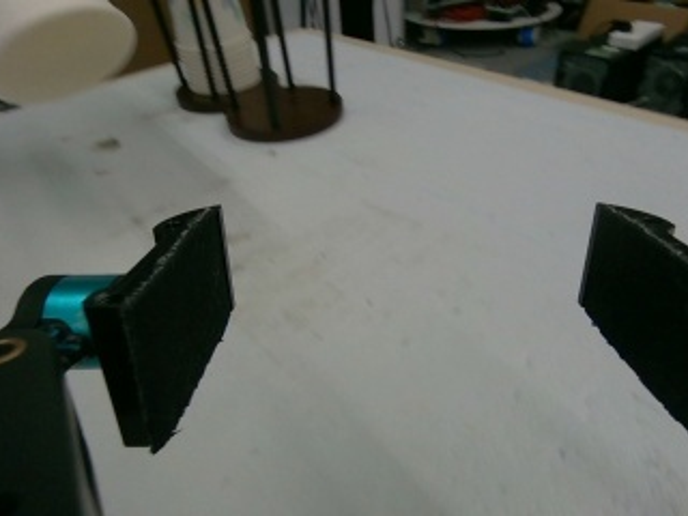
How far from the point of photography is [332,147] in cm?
37.7

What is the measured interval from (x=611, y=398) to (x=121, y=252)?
27.5 cm

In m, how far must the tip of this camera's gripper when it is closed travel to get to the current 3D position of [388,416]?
0.096

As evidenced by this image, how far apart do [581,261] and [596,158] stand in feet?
0.408

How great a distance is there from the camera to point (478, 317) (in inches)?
8.86

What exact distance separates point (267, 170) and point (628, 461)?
0.287 metres

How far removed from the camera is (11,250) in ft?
1.000

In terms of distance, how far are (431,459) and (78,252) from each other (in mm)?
245

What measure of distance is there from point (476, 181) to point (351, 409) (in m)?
0.193

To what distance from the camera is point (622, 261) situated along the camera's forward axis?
0.296ft

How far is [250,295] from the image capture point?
9.85 inches

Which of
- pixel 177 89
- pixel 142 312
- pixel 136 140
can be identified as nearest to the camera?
pixel 142 312

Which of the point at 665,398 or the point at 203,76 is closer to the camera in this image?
the point at 665,398

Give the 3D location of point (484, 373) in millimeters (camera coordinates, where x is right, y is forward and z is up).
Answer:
(62, 200, -50)

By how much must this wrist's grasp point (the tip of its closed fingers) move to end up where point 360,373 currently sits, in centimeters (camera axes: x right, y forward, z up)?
(-0.7, 9.5, -4.2)

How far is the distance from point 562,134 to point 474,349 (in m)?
0.235

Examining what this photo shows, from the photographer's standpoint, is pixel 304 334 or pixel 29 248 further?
pixel 29 248

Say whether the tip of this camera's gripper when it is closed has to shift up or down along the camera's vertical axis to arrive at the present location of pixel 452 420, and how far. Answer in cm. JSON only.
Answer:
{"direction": "down", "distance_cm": 5.7}

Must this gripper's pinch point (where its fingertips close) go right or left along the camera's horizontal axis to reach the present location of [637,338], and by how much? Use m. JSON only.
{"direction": "right", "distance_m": 0.041}

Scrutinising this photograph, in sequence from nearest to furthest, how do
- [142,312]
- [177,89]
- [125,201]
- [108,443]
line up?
1. [142,312]
2. [108,443]
3. [125,201]
4. [177,89]

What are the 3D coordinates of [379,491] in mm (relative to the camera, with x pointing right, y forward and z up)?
(13, 166, -84)

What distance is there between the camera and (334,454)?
0.178 metres

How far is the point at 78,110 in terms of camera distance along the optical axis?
48.9 cm

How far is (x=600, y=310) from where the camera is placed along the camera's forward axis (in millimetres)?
98

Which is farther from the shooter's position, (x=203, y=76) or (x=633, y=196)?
(x=203, y=76)

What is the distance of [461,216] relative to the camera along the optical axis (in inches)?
11.43

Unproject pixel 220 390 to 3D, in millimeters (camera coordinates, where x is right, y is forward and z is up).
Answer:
(-53, 204, -57)
